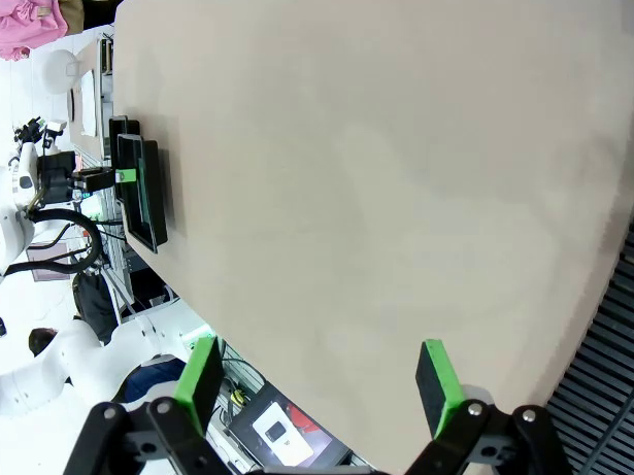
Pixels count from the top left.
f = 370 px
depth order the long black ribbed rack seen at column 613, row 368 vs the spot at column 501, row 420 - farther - The long black ribbed rack seen at column 613, row 368
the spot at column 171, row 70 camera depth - 48.4 centimeters
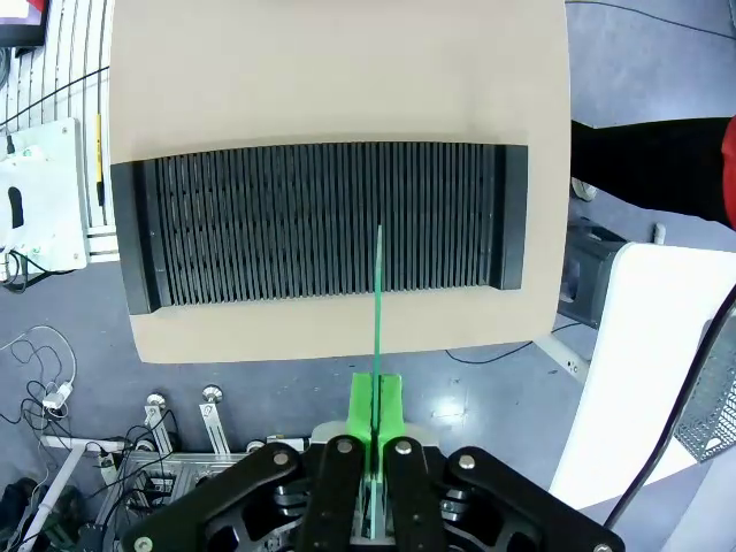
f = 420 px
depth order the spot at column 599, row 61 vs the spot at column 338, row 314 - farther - The spot at column 599, row 61
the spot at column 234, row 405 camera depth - 153.0 centimeters
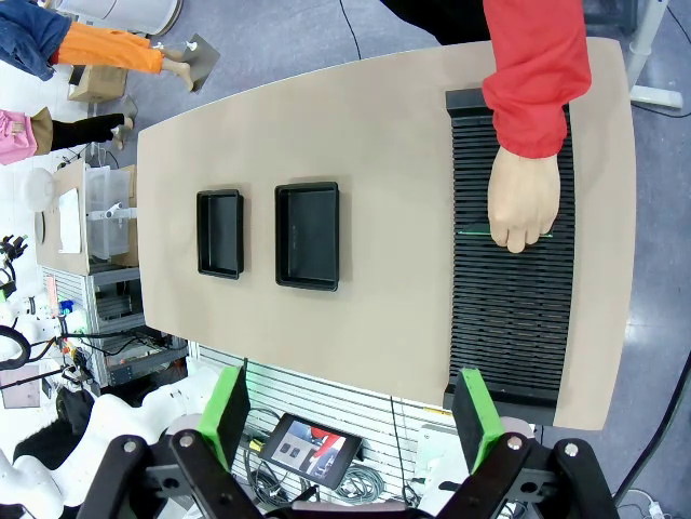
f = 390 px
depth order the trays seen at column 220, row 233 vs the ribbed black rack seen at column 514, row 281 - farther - The trays
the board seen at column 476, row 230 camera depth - 53.9 centimeters
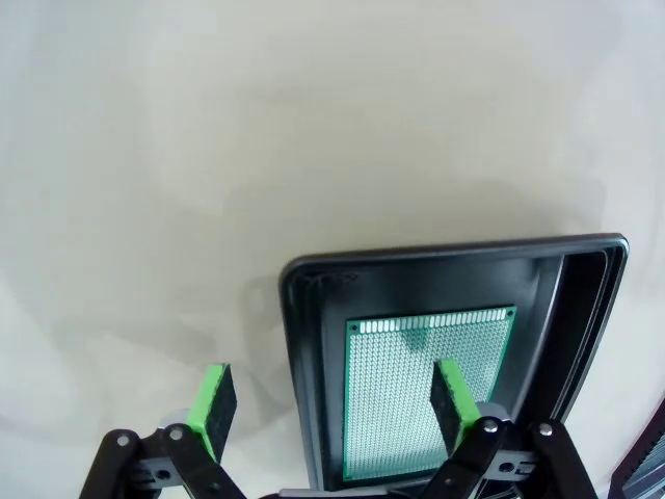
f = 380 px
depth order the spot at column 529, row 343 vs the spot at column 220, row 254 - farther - The spot at column 529, row 343
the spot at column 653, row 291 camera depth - 17.2 centimeters
